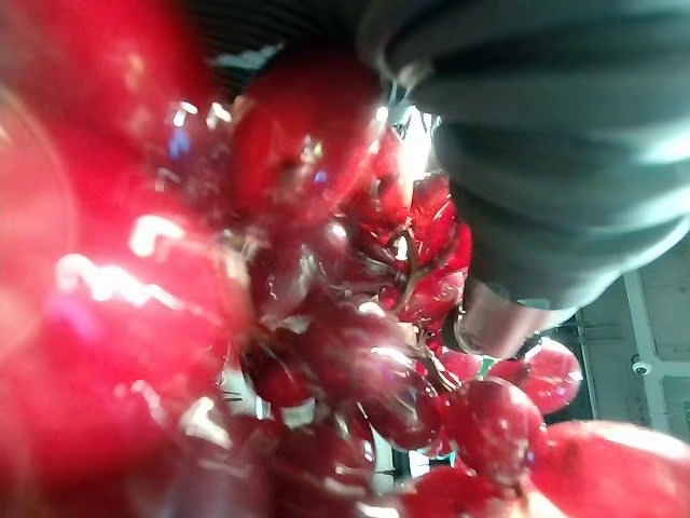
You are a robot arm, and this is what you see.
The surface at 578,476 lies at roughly 77 millimeters from the camera.
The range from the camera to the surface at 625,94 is 42 millimeters.
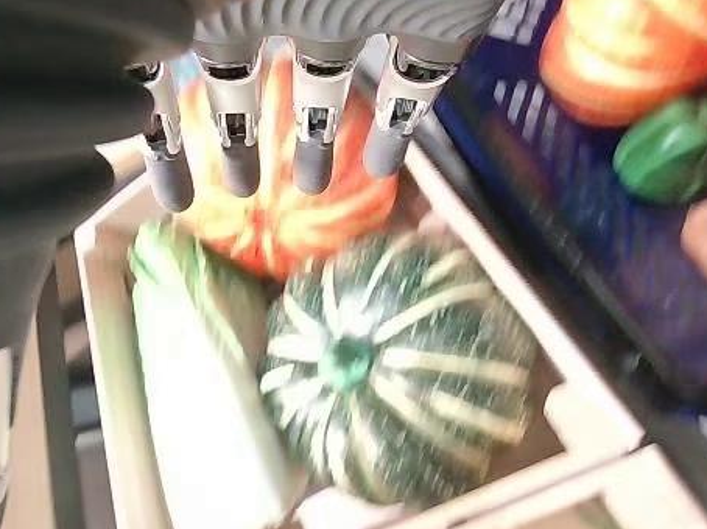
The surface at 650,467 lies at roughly 282 millimeters from the camera.
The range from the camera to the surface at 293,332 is 403 millimeters.
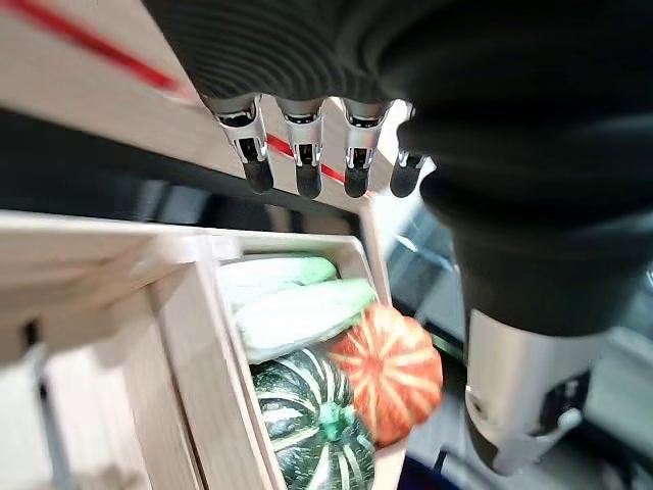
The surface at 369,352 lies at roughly 513 millimeters from the camera.
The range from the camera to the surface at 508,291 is 71 millimeters.
